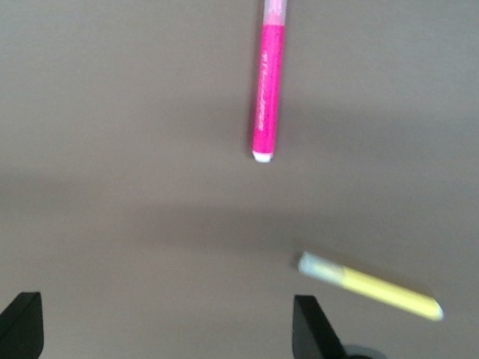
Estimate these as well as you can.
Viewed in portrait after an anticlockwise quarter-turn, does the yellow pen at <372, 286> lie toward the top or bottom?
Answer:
top
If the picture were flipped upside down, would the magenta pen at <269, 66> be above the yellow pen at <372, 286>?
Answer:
no
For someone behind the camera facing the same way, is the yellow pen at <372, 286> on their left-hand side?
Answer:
no
